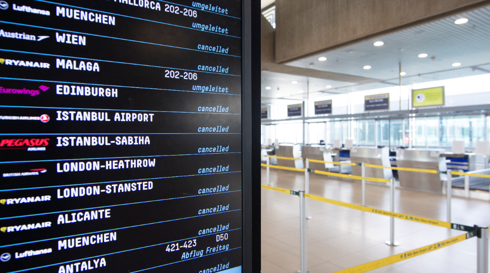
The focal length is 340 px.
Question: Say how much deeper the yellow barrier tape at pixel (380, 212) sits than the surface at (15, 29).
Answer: roughly 2.09 m

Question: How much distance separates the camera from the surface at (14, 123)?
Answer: roughly 1.77 m

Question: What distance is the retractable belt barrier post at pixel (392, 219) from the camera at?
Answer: roughly 4.81 m

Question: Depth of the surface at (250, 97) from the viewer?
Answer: roughly 2.14 m

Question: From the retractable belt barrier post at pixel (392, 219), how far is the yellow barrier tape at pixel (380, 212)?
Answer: roughly 1.13 m

